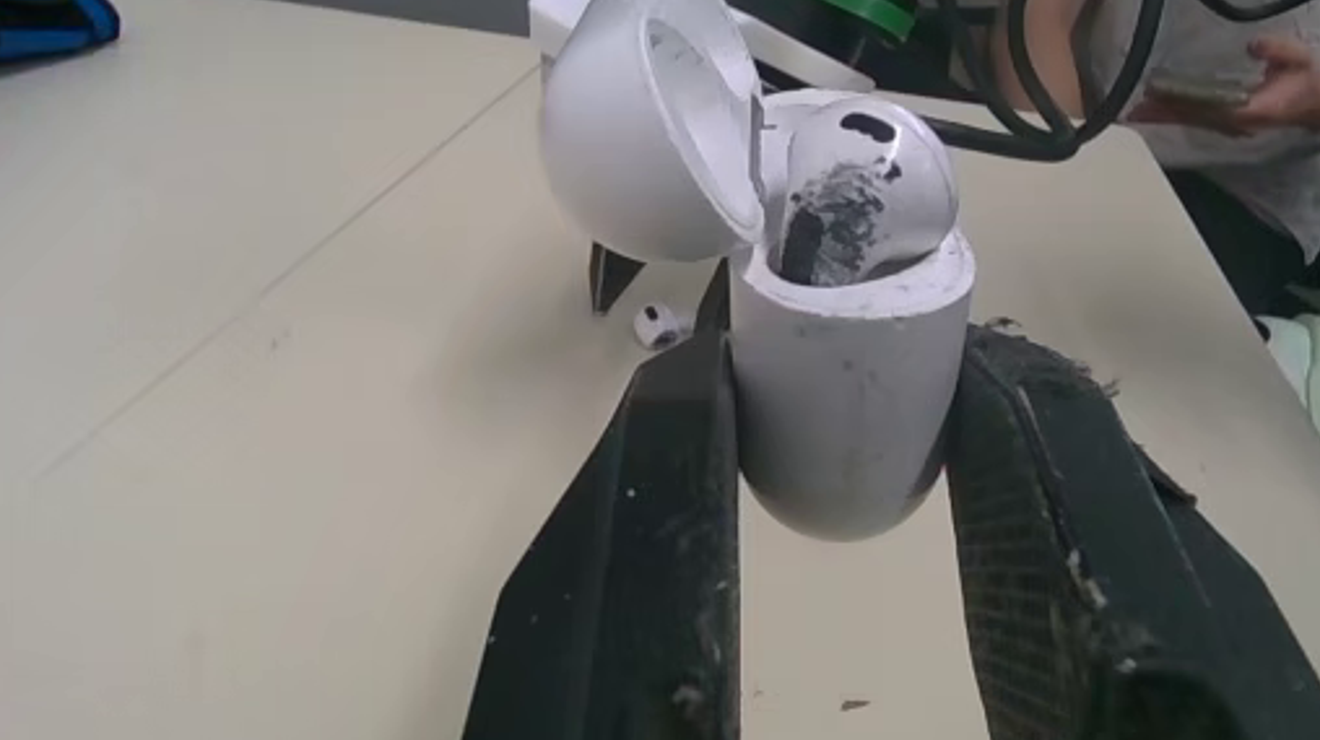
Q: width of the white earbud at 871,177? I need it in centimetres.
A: roughly 1.3 cm
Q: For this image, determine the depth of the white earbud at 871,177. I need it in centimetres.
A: roughly 8.0 cm
